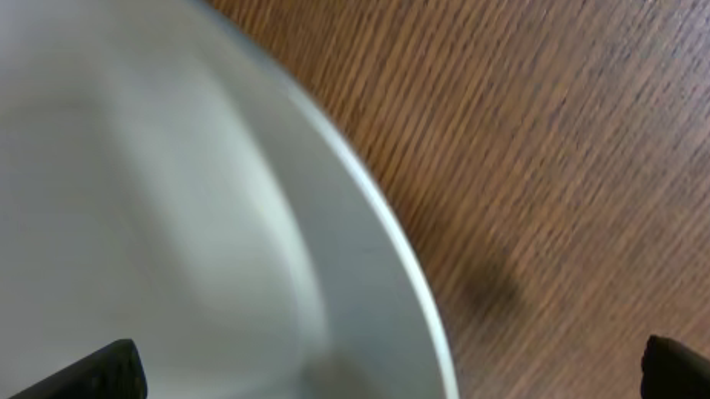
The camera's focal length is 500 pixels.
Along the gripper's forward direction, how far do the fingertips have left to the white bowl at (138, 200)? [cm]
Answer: 5.0 cm
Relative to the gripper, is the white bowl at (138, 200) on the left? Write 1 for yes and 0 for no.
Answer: 1
